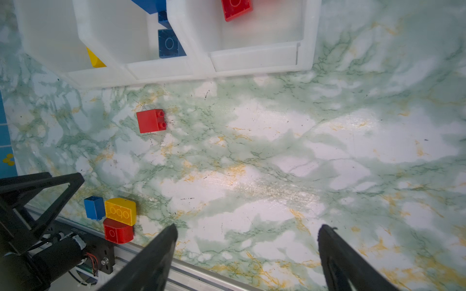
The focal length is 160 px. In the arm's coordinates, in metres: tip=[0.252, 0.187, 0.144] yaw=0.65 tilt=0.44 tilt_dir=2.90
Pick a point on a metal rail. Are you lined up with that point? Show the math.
Metal rail: pixel (191, 270)
Spot straight below the gripper: (271, 168)
Error right in the picture ≈ -0.139 m
Error up in the picture ≈ -0.187 m
Picture right, in the arm's axes = (cos(yaw), sin(yaw)) = (cos(0.65), sin(0.65)) = (0.796, 0.605)
Picture up, in the arm's axes = (-sin(yaw), cos(yaw)) = (-0.605, 0.796)
Move = error right × picture right + error up × picture up = -0.139 × (0.796, 0.605) + (-0.187) × (-0.605, 0.796) = (0.002, -0.233) m
Target = tip + move = (0.252, 0.187) + (0.002, -0.233) = (0.254, -0.046) m
Distance to move = √(0.002² + (-0.233)²) = 0.233 m
Lined up (within 0.02 m)? 0.233 ≥ 0.02, so no
